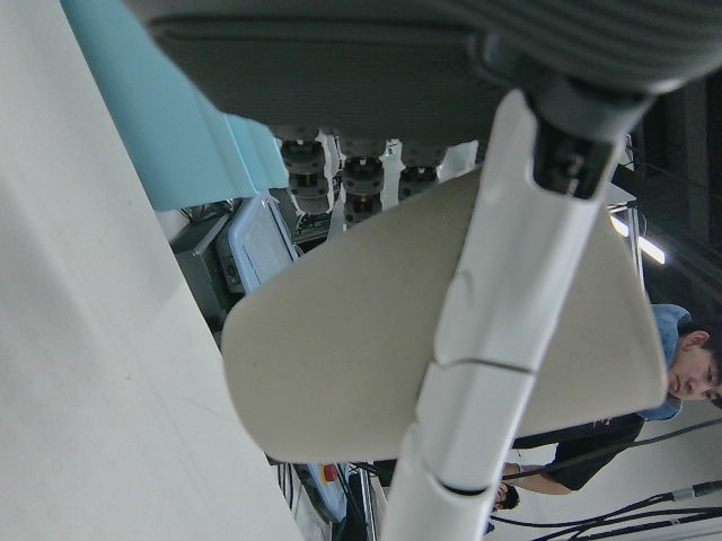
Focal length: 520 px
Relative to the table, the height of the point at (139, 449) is 0.0 centimetres.
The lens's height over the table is 22.8 centimetres.
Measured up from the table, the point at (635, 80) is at 25.6 centimetres.
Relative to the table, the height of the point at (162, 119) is 3.3 centimetres.
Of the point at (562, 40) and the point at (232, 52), the point at (562, 40) is higher.
